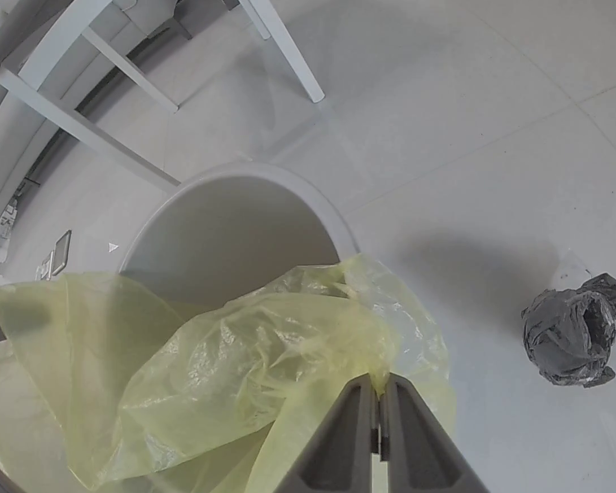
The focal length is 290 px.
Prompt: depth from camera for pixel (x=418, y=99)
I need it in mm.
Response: 427 mm

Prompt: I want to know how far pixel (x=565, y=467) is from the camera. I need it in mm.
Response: 199 mm

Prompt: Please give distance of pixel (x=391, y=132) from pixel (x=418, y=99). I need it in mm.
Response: 81 mm

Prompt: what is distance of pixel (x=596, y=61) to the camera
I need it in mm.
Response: 283 mm

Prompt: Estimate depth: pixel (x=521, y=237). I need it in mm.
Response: 297 mm

